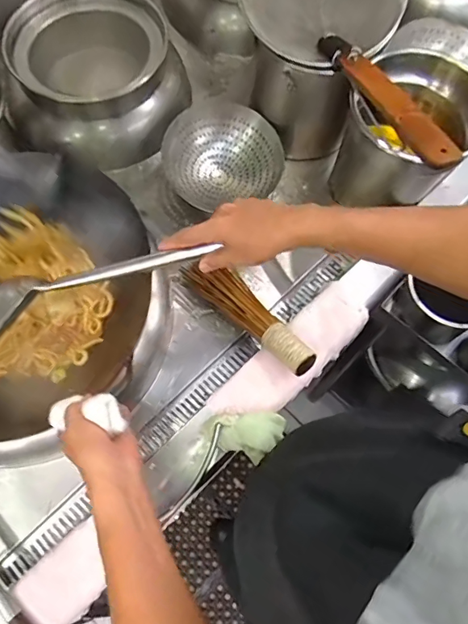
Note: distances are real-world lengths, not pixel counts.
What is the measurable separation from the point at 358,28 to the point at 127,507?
92.8 centimetres

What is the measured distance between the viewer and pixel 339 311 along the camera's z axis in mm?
794

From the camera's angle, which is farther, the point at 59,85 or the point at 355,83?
the point at 59,85

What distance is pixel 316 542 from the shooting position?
28.6cm

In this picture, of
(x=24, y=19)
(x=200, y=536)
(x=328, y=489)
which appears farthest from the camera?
(x=200, y=536)

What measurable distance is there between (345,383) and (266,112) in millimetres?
826

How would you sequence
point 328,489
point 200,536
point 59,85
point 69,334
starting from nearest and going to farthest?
point 328,489 → point 69,334 → point 59,85 → point 200,536

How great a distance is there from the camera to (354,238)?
450 millimetres

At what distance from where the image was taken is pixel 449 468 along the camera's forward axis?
25.6cm

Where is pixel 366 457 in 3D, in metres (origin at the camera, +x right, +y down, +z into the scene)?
(0.095, 0.107, 0.308)

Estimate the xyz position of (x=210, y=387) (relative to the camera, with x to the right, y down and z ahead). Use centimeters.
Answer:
(-4.5, 14.2, 77.9)

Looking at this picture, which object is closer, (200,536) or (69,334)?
(69,334)

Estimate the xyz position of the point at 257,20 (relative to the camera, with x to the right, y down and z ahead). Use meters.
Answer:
(0.037, -0.509, 0.817)

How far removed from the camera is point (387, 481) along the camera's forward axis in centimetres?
28.4

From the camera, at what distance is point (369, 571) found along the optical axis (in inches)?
9.93

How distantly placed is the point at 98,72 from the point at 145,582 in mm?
1071

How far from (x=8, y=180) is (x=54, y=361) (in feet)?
1.060

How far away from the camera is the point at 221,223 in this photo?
0.488 m

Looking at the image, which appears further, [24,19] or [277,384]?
[24,19]

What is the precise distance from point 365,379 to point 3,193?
1102 mm

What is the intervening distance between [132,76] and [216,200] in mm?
401

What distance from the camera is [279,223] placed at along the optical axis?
0.461 metres

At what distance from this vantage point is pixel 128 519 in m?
0.398
